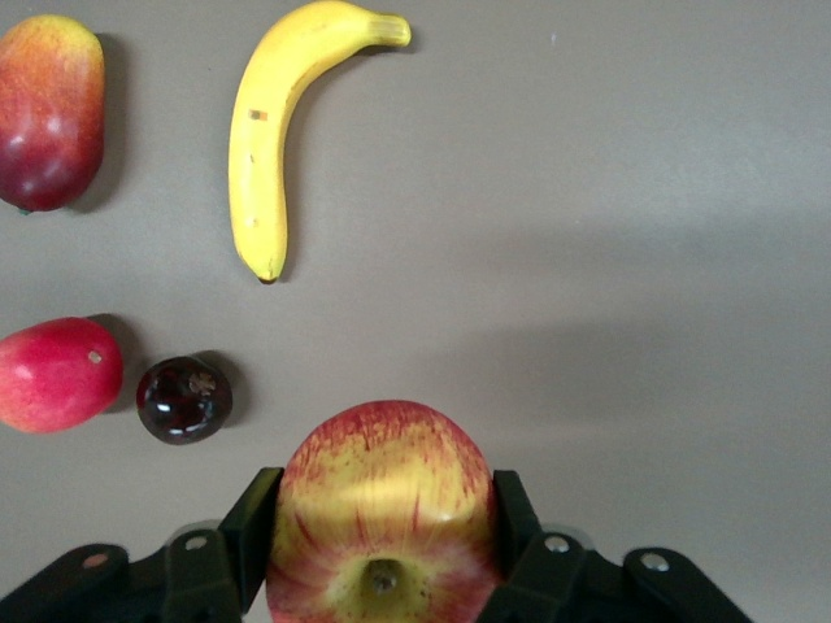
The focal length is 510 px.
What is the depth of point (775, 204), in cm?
34.9
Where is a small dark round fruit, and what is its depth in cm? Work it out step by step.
Position in the image: (185, 399)
Edge pixels: (170, 358), (197, 441)
Size in pixels = sqrt((197 - 170)**2 + (441 - 358)**2) = 87 px
True size ~ 5.9 cm
Distance = focal length * true size / size in pixels = 510 * 5.9 / 87 = 34.6 cm
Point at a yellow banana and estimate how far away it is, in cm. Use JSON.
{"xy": [270, 129], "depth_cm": 31.3}
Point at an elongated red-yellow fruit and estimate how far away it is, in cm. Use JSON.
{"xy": [49, 110], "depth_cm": 30.1}
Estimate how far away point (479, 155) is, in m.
0.35
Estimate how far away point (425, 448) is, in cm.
13.3
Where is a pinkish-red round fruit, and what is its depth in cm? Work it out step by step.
Position in the image: (52, 374)
Edge pixels: (61, 318), (61, 430)
Size in pixels = 430 - 318 = 112 px
True size ~ 7.4 cm
Distance = focal length * true size / size in pixels = 510 * 7.4 / 112 = 33.7 cm
